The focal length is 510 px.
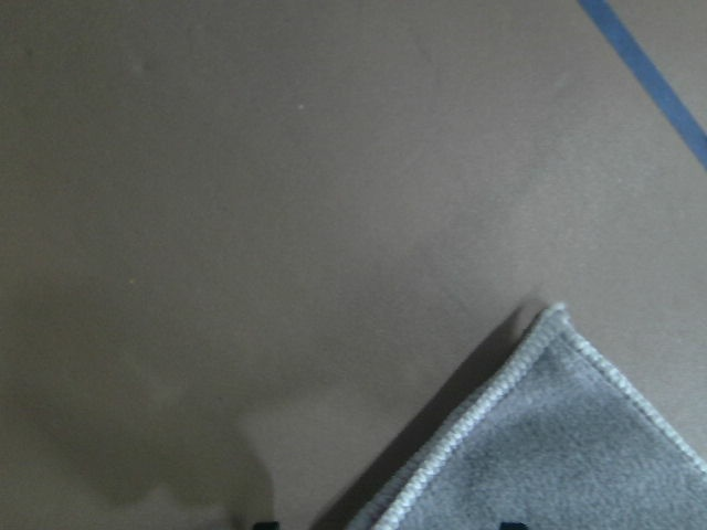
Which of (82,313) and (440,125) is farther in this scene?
(440,125)

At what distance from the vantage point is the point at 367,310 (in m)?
0.164

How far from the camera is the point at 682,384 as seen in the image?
194 millimetres

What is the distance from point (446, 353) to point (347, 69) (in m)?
0.097

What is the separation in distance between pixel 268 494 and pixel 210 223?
0.083m

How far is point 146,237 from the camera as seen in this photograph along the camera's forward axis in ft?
0.484

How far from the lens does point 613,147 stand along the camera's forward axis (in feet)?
0.614

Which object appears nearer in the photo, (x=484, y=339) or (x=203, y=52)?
(x=203, y=52)

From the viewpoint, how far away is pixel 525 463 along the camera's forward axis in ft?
0.550

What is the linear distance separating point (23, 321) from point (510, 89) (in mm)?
167

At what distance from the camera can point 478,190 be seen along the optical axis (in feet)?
0.569

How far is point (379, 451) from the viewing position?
0.164 m

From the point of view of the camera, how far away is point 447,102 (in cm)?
17.1

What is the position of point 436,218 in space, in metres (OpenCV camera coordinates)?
(0.027, -0.017, 0.170)

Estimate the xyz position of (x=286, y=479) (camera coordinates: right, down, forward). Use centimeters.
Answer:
(-2.1, 6.5, 15.7)

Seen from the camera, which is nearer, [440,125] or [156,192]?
[156,192]

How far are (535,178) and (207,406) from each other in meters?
0.131

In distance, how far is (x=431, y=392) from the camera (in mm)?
169

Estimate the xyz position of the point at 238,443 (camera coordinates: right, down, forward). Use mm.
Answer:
(-35, 52, 153)

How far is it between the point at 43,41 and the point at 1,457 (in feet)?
0.376

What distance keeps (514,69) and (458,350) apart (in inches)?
3.87
